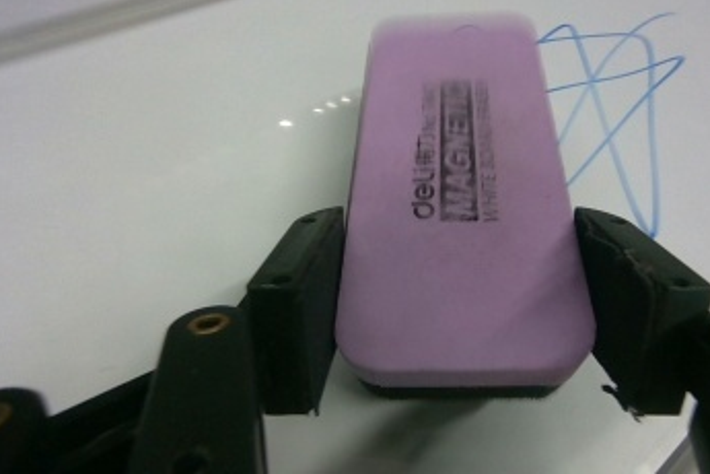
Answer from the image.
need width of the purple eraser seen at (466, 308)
4.8 centimeters
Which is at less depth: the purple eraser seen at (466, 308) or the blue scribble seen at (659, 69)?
The purple eraser
